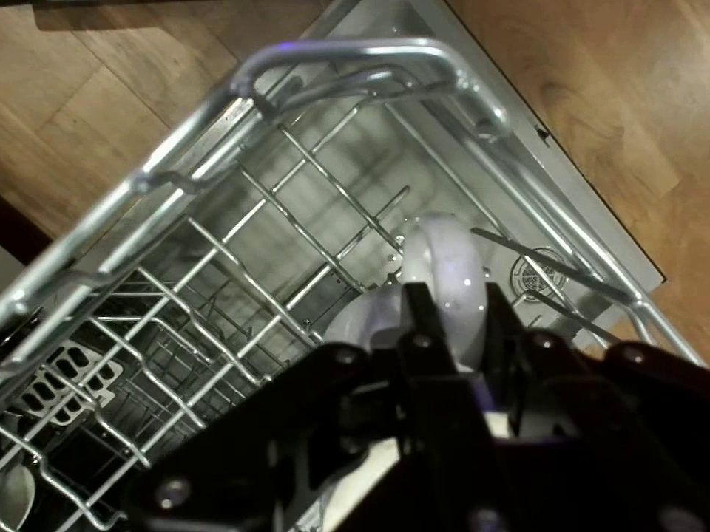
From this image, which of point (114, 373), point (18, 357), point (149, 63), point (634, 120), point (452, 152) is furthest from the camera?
point (634, 120)

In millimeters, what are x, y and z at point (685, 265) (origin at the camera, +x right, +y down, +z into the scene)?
(620, -1, 1016)

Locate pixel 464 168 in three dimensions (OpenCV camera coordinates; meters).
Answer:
(0.146, -0.129, 0.721)

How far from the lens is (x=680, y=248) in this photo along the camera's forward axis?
100.5 centimetres

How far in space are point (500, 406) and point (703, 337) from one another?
113.0 centimetres

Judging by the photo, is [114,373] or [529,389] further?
[114,373]

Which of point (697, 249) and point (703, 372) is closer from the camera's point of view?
point (703, 372)

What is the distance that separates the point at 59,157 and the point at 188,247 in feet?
1.00

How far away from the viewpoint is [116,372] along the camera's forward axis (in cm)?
52.0

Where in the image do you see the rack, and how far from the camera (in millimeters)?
(138, 181), 126 millimeters

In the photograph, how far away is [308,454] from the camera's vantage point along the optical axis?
0.11 metres

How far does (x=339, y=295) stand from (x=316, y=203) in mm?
130

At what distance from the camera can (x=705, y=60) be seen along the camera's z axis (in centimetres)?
92.0

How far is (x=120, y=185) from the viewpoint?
12.6 cm

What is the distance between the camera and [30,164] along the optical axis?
2.760 feet

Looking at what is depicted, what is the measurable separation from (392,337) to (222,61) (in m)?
0.78

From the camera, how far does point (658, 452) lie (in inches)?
3.29

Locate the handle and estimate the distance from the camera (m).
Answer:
(446, 250), 0.168 m

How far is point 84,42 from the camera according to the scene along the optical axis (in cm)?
80.3
